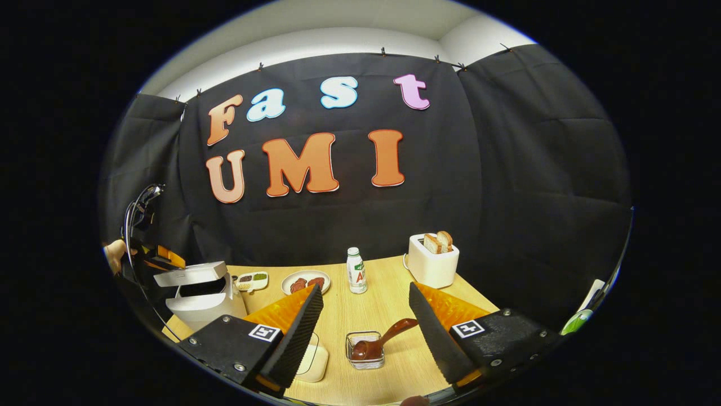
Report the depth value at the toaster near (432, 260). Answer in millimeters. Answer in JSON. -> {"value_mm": 510}
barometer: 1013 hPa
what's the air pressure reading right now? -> the barometer reads 1013 hPa.
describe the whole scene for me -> this is a round fisheye view over a light wooden table, with two gripper jaws coming in from the bottom. on the table there's a toaster with bread in it, a small bottle, a plate of dark reddish food and a clear container with a brown ladle or spoon. behind it all hangs a dark curtain with big colorful letters on it.
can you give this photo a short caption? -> a two-jawed gripper reaches over a table of kitchen items in front of a sign reading "fast umi".
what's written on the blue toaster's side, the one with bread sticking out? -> that toaster is white, not blue, and no writing is readable on it
